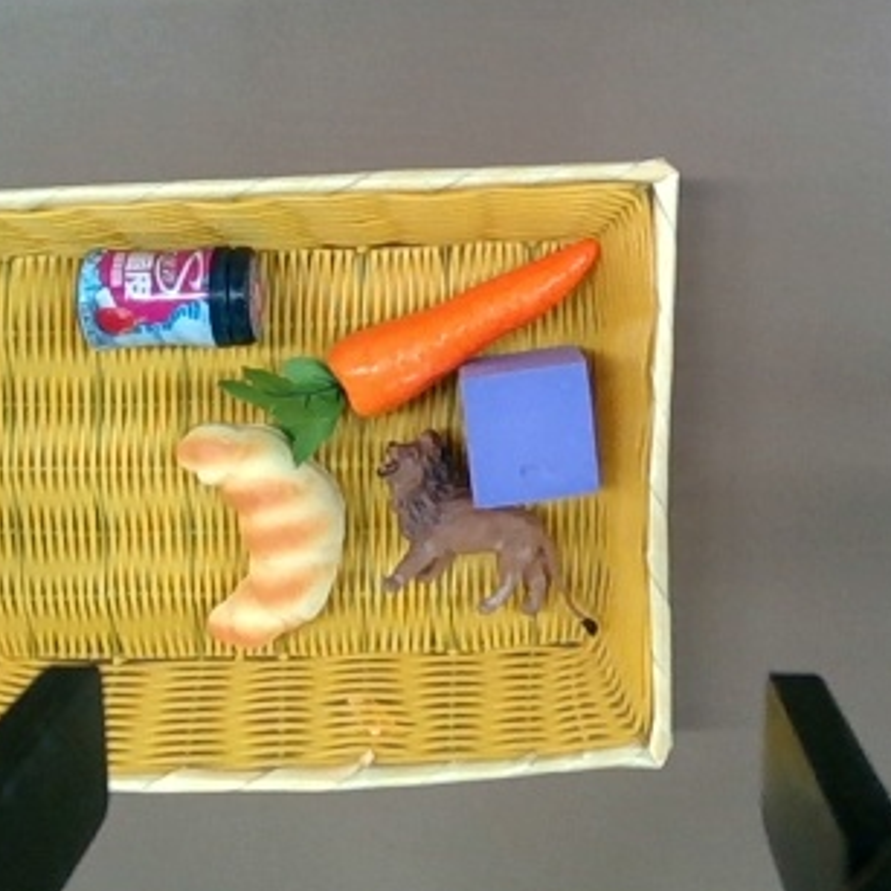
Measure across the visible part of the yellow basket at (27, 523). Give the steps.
Physical size ≈ 28.9 cm
Opposite edges: (238, 183), (265, 786)
Size in pixels = √((265 − 238)² + (786 − 183)²) = 604 px
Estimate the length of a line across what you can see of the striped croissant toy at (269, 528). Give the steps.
Physical size ≈ 10.4 cm
Opposite edges: (252, 429), (287, 632)
Size in pixels = √((287 − 252)² + (632 − 429)²) = 206 px
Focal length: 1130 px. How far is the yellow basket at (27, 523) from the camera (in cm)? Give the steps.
Distance from the camera = focal length × physical size ÷ size in pixels = 1130 × 28.9 ÷ 604 = 54.1 cm
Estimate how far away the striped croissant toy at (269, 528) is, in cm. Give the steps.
Distance from the camera = focal length × physical size ÷ size in pixels = 1130 × 10.4 ÷ 206 = 57.0 cm
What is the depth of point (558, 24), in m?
0.551
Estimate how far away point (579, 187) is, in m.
0.505
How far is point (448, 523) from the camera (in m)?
0.554
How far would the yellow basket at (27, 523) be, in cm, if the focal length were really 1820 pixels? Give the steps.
Distance from the camera = focal length × physical size ÷ size in pixels = 1820 × 28.9 ÷ 604 = 87.1 cm
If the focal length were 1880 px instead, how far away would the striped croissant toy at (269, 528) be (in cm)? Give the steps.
Distance from the camera = focal length × physical size ÷ size in pixels = 1880 × 10.4 ÷ 206 = 94.9 cm
